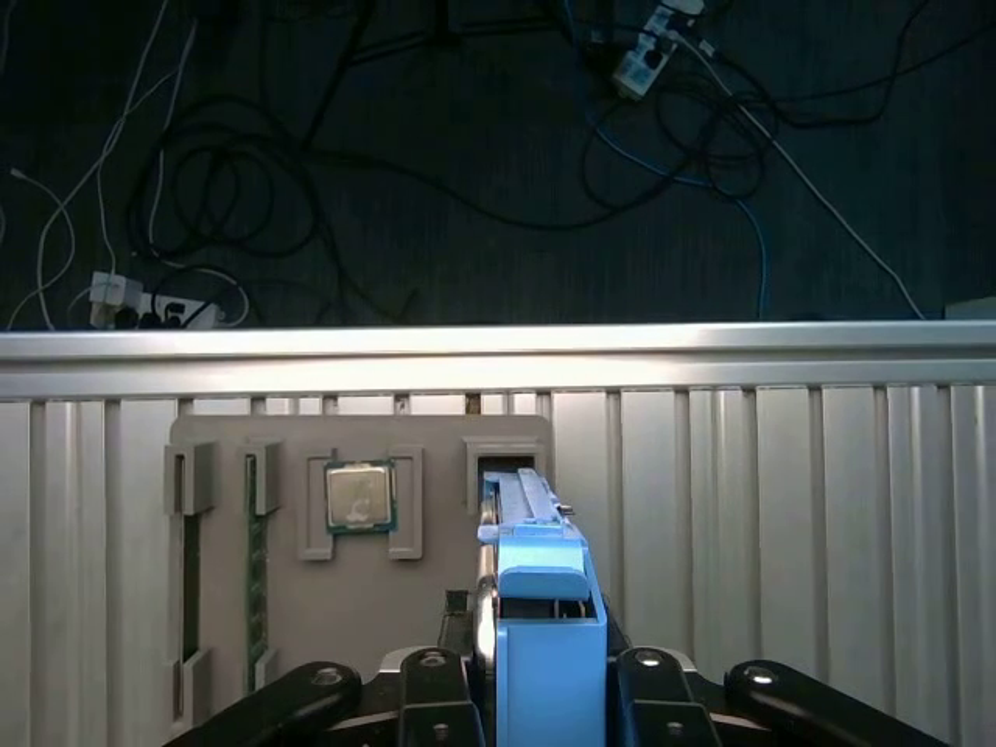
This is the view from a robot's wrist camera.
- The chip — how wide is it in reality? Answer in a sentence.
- I'd put it at 3.4 cm.
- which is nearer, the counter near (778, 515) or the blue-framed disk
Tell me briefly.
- The blue-framed disk, it seems.
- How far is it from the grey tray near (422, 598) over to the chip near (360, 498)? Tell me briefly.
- Estimated: 6.5 cm.
